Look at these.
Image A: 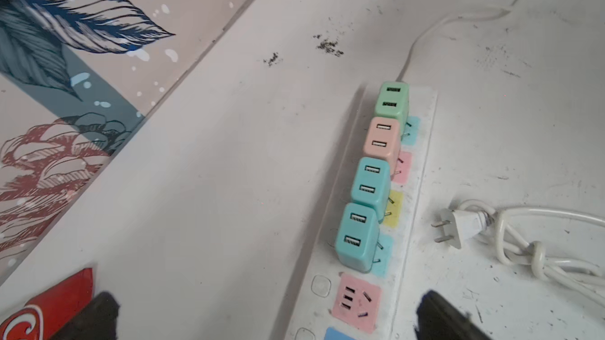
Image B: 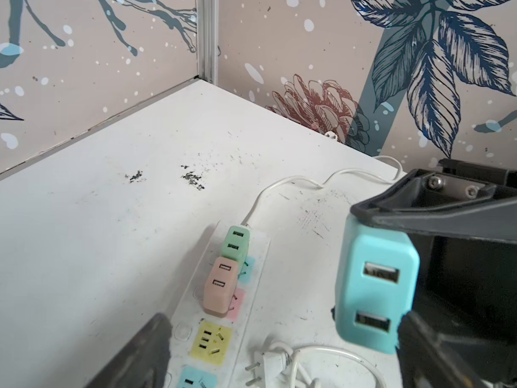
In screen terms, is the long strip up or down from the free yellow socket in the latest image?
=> up
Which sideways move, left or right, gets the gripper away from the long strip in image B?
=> right
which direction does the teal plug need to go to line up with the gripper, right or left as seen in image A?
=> left
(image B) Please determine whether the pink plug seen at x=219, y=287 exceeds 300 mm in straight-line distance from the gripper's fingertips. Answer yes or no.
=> no
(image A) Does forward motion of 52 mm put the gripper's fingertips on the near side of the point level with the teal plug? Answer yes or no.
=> yes
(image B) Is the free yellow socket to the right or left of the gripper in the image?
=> left
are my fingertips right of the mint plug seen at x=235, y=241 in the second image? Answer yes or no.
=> yes
